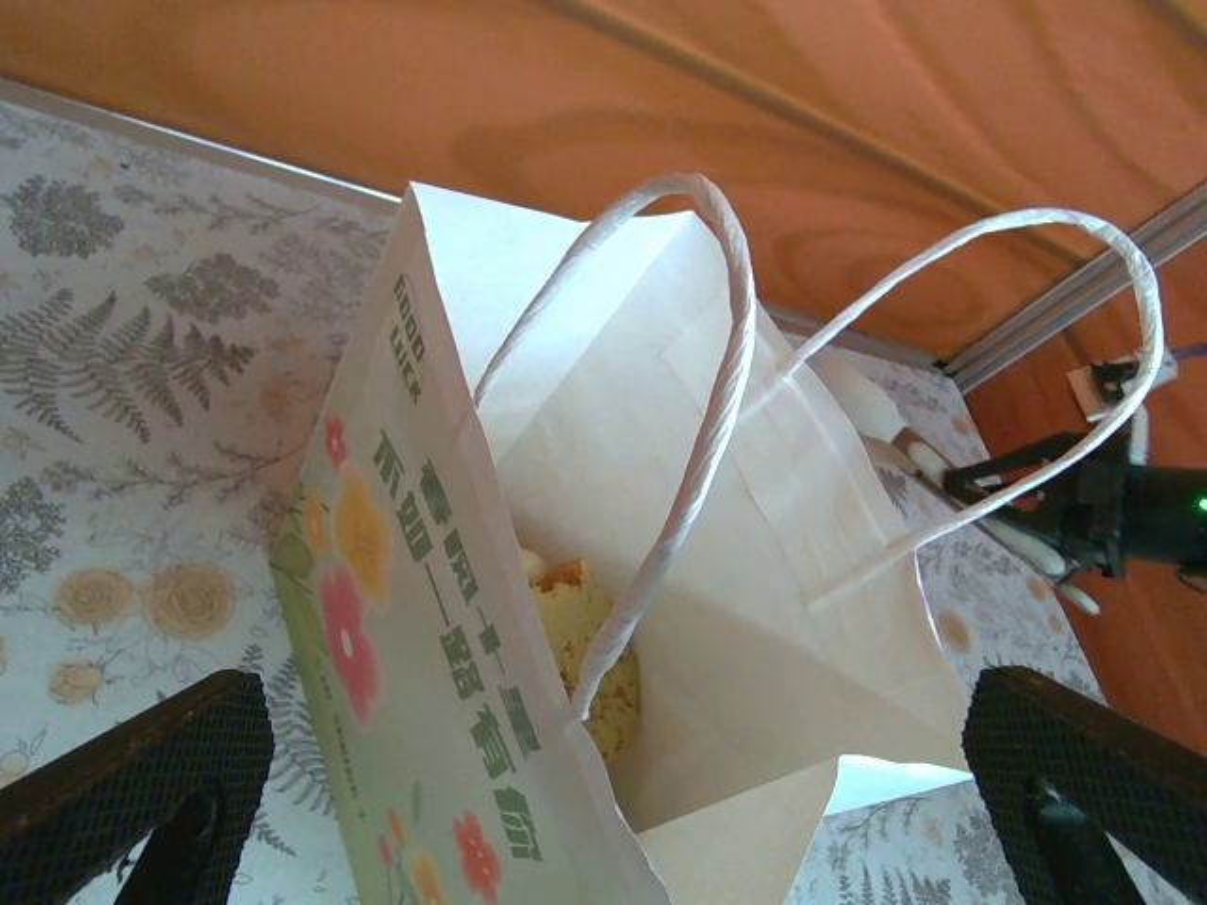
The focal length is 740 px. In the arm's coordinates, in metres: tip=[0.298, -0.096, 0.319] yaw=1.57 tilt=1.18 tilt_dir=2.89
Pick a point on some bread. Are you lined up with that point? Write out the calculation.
Bread: at (572, 604)
Spot straight below the gripper: below the image
Gap right in the image ≈ 0.082 m
Gap up in the image ≈ 0.103 m
Image right, in the arm's axes = (cos(yaw), sin(yaw)) = (cos(1.57), sin(1.57)) = (0.001, 1.000)
Image up, in the arm's axes = (-sin(yaw), cos(yaw)) = (-1.000, 0.001)
Move = gap right * image right + gap up * image up = 0.082 * (0.001, 1.000) + 0.103 * (-1.000, 0.001) = (-0.103, 0.082) m
Goal = tip + move = (0.298, -0.096) + (-0.103, 0.082) = (0.195, -0.014) m
Distance to move = sqrt((-0.103)^2 + 0.082^2) = 0.132 m
Lined up (within 0.02 m)? 0.132 >= 0.02, so no
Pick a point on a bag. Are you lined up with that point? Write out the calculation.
Bag: at (789, 655)
Spot straight below the gripper: below the image
Gap right in the image ≈ 0.135 m
Gap up in the image ≈ 0.068 m
Image right, in the arm's axes = (cos(yaw), sin(yaw)) = (cos(1.57), sin(1.57)) = (0.001, 1.000)
Image up, in the arm's axes = (-sin(yaw), cos(yaw)) = (-1.000, 0.001)
Move = gap right * image right + gap up * image up = 0.135 * (0.001, 1.000) + 0.068 * (-1.000, 0.001) = (-0.068, 0.135) m
Goal = tip + move = (0.298, -0.096) + (-0.068, 0.135) = (0.230, 0.039) m
Distance to move = sqrt((-0.068)^2 + 0.135^2) = 0.151 m
Lined up (within 0.02 m)? 0.151 >= 0.02, so no
